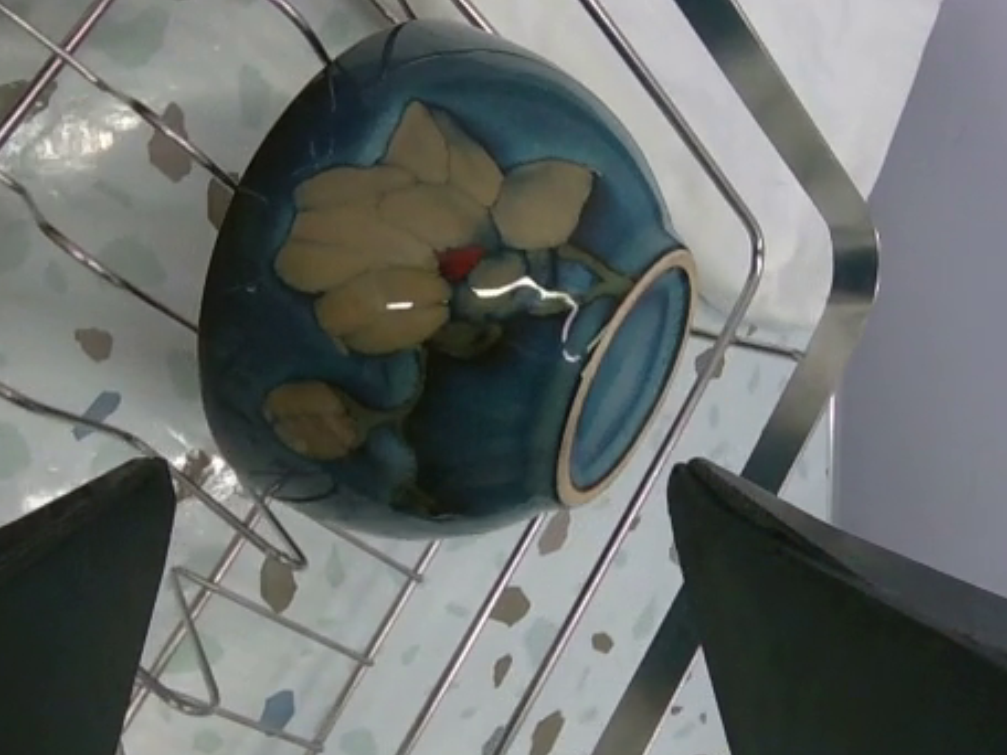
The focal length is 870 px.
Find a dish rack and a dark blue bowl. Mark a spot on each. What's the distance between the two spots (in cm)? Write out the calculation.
Dish rack: pixel (290, 605), depth: about 28.3 cm
Dark blue bowl: pixel (453, 279), depth: about 15.4 cm
Difference across the image: about 10.4 cm
Depth difference = 28.3 - 15.4 = 12.9 cm
Distance = sqrt(difference across the image^2 + depth difference^2) = sqrt(10.4^2 + 12.9^2) = 16.6 cm
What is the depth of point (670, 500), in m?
0.15
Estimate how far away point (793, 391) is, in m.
0.24
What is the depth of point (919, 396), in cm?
43.8
